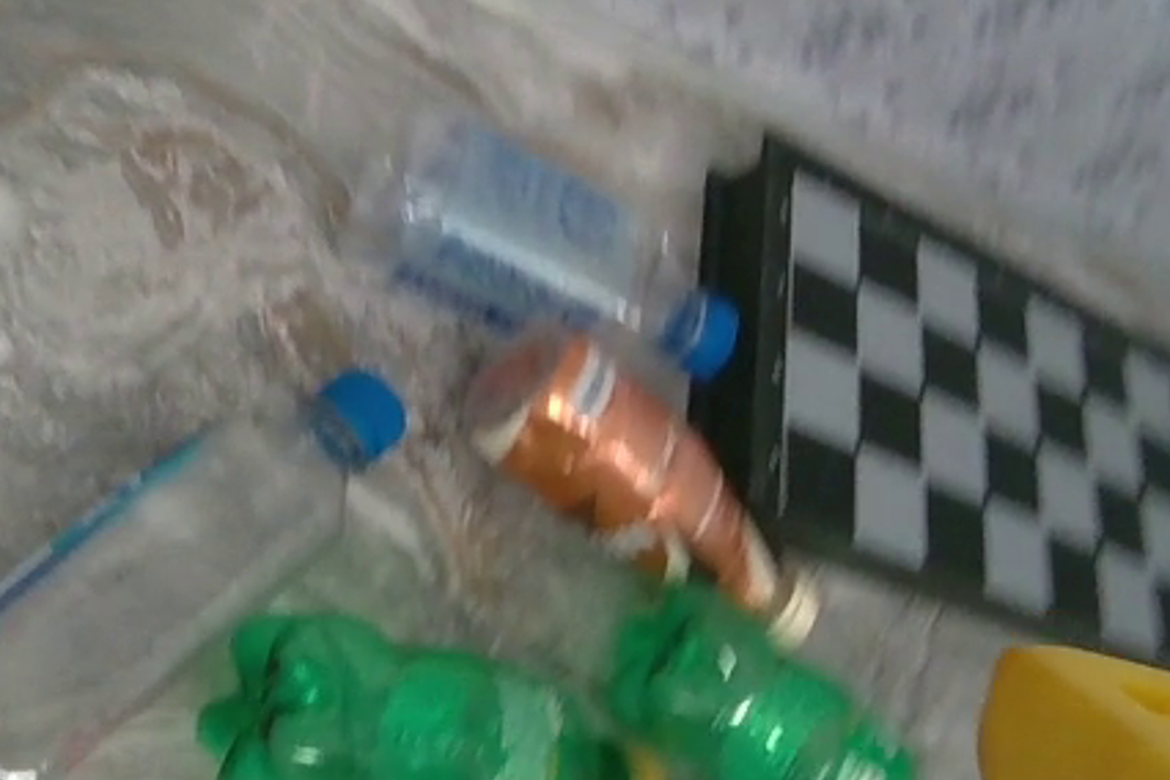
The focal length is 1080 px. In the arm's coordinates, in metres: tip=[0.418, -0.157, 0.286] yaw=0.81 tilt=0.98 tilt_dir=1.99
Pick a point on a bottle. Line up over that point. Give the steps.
Bottle: at (185, 553)
Spot straight below the gripper: (40, 770)
Error right in the image ≈ 0.032 m
Error up in the image ≈ 0.059 m
Image right, in the arm's axes = (cos(yaw), sin(yaw)) = (cos(0.81), sin(0.81)) = (0.689, 0.724)
Image up, in the arm's axes = (-sin(yaw), cos(yaw)) = (-0.724, 0.689)
Move = error right × image right + error up × image up = 0.032 × (0.689, 0.724) + 0.059 × (-0.724, 0.689) = (-0.021, 0.064) m
Target = tip + move = (0.418, -0.157) + (-0.021, 0.064) = (0.397, -0.093) m
Length of the move = √((-0.021)² + 0.064²) = 0.067 m
Lined up to begin with (within 0.02 m)? 0.067 ≥ 0.02, so no
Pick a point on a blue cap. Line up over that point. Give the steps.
Blue cap: at (363, 418)
Spot straight below the gripper: (40, 770)
Error right in the image ≈ 0.085 m
Error up in the image ≈ 0.107 m
Image right, in the arm's axes = (cos(yaw), sin(yaw)) = (cos(0.81), sin(0.81)) = (0.689, 0.724)
Image up, in the arm's axes = (-sin(yaw), cos(yaw)) = (-0.724, 0.689)
Move = error right × image right + error up × image up = 0.085 × (0.689, 0.724) + 0.107 × (-0.724, 0.689) = (-0.019, 0.135) m
Target = tip + move = (0.418, -0.157) + (-0.019, 0.135) = (0.399, -0.022) m
Length of the move = √((-0.019)² + 0.135²) = 0.136 m
Lined up to begin with (within 0.02 m)? 0.136 ≥ 0.02, so no
